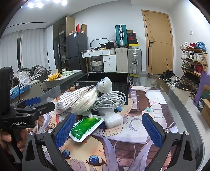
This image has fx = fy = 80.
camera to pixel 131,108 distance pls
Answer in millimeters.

226 mm.

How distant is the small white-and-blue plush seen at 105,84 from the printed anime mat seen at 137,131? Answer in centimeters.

That's roughly 13.3 cm.

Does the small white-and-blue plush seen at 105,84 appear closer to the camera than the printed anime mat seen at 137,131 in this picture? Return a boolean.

False

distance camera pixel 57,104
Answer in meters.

About 0.159 m.

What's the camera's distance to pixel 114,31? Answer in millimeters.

Somewhere near 1954 mm.

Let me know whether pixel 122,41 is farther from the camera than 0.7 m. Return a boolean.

True

